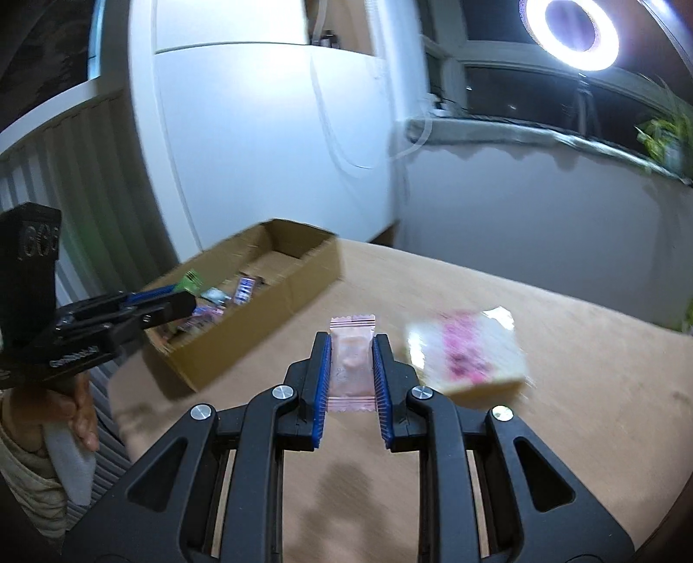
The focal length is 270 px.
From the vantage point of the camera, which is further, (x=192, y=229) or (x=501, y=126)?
(x=501, y=126)

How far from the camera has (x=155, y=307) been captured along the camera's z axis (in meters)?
0.129

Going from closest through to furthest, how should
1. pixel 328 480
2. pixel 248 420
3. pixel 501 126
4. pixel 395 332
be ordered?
pixel 248 420 < pixel 328 480 < pixel 395 332 < pixel 501 126

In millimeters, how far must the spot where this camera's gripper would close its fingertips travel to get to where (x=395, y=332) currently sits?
151

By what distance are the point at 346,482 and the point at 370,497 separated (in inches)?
0.82

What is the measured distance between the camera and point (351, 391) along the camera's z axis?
0.097 metres

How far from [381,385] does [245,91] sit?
1.476ft

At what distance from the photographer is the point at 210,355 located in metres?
0.218

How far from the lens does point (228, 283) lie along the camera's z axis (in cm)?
38.7

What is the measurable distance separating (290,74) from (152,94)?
0.264 meters

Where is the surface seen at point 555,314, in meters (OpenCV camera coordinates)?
(0.247, 0.048, 0.244)

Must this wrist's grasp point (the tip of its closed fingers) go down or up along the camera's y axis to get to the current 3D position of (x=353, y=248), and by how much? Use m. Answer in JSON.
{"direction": "up", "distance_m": 0.077}

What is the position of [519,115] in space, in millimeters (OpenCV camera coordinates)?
(881, -812, 974)

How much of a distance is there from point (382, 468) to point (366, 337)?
4.74 inches

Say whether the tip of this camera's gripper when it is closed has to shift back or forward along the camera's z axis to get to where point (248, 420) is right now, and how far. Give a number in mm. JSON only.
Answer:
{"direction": "back", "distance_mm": 66}

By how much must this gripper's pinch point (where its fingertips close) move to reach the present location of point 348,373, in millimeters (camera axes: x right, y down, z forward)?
(-1, 3, -29)

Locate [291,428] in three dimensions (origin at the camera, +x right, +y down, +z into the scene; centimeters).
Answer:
(-1.6, 4.4, 6.6)

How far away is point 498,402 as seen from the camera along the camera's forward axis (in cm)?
18.0

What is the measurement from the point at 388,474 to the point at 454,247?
72.6cm

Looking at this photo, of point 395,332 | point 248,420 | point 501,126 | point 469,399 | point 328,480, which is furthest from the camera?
point 501,126

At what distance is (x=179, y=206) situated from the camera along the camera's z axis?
30.8 centimetres

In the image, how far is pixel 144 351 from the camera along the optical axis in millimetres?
273

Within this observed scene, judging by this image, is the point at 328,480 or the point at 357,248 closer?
the point at 328,480

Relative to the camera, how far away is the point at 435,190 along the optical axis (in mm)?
726

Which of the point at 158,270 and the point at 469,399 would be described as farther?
the point at 158,270

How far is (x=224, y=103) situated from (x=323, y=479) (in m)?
0.470

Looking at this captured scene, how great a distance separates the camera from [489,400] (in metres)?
0.177
